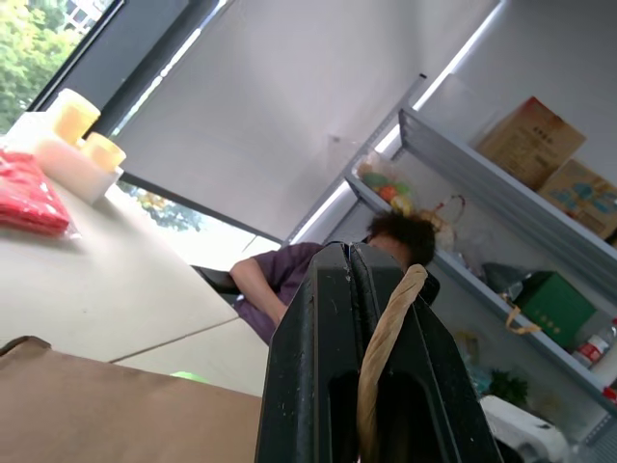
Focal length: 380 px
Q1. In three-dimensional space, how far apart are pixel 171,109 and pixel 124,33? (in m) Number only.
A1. 0.192

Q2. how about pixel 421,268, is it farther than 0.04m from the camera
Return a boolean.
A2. True

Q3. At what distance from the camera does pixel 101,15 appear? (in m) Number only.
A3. 0.887

